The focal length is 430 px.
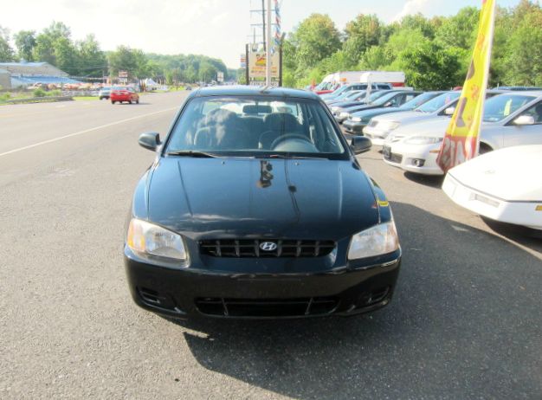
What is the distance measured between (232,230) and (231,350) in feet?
2.42

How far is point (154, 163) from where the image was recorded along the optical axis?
3.37m

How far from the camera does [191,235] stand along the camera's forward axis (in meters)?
2.35

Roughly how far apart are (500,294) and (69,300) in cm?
317

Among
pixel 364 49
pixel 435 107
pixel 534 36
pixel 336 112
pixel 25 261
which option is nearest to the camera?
pixel 25 261

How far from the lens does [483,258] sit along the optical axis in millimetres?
3961

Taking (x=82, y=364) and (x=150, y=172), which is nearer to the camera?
(x=82, y=364)

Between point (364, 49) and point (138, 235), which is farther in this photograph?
point (364, 49)

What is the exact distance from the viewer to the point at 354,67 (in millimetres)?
64500

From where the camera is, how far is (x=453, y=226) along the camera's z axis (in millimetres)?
4887

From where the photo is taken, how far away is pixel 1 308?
9.62 ft

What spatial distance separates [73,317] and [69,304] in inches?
7.8

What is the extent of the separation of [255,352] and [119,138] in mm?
11156

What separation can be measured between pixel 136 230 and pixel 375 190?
161 centimetres

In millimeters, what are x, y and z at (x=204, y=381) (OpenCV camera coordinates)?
(-346, 949, 2258)

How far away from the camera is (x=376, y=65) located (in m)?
56.3

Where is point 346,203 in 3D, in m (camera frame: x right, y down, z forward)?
(0.47, 0.02, 2.68)

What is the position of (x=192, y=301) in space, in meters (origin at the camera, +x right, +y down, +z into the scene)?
(-0.42, 0.55, 2.33)

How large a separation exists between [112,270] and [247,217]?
5.60ft

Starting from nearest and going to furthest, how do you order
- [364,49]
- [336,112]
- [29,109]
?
[336,112]
[29,109]
[364,49]

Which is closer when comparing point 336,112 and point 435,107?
point 435,107

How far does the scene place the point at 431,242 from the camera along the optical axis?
4281 millimetres

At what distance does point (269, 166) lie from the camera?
3.18 m
